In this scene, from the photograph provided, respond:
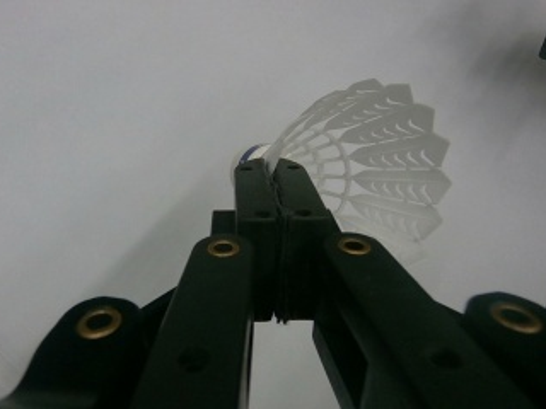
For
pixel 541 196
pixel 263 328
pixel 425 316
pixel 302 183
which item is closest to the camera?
pixel 425 316

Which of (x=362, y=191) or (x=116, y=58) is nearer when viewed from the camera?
(x=362, y=191)

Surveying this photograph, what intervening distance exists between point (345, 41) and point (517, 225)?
19.3 cm

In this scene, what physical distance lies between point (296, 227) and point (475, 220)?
0.734 feet

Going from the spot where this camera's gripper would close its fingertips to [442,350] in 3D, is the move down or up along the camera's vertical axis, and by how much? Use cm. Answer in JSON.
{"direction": "down", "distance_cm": 1.9}

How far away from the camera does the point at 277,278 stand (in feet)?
0.293

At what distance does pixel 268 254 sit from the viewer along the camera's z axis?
0.087 meters

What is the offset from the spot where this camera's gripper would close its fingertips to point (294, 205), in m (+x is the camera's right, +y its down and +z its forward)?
(0.005, -0.002, -0.019)

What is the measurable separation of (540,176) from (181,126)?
26.9 centimetres

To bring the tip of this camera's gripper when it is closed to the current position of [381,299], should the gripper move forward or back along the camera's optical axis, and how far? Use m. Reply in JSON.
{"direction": "back", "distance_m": 0.047}

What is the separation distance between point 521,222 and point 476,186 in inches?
1.48

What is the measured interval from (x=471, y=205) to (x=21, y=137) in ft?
1.005

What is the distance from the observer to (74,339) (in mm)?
55

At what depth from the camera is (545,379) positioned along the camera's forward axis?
0.053 m

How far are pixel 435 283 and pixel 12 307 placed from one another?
0.245 m

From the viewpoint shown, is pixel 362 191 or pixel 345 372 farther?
pixel 362 191

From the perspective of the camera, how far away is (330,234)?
0.289 ft

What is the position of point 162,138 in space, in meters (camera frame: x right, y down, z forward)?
(-0.074, -0.044, 0.243)

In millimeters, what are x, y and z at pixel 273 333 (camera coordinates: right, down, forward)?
(0, 72, 207)

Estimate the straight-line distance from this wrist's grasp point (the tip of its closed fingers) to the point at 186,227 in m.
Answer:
0.121

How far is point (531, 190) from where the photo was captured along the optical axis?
0.946 ft

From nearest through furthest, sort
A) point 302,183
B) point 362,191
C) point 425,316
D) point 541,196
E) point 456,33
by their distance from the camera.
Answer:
point 425,316 < point 302,183 < point 362,191 < point 541,196 < point 456,33

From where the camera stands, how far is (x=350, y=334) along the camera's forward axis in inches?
2.83

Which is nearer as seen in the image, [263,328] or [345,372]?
[345,372]

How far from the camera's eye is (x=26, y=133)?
0.224 metres

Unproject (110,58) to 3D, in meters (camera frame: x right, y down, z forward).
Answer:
(-0.120, -0.108, 0.262)

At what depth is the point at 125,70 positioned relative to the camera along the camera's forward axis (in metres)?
0.260
